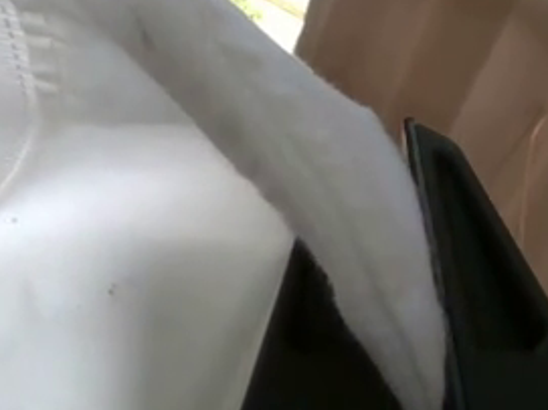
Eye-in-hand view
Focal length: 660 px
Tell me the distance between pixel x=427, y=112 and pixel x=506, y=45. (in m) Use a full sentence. Taking depth into account, pixel x=427, y=112 and pixel x=506, y=45 are 0.113 metres apart.
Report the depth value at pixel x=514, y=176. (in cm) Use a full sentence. Looking through the camera, pixel x=514, y=176 is about 65.4 centimetres away.
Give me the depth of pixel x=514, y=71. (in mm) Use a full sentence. The range from the camera to pixel x=514, y=71 is 604 millimetres.
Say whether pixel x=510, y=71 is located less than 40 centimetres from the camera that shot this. no
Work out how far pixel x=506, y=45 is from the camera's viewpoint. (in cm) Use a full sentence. From where the picture was taken, pixel x=506, y=45 is about 59.7 centimetres away.
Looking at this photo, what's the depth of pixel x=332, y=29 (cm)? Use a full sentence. The distance between the lens and pixel x=332, y=29 is 68.5 centimetres.
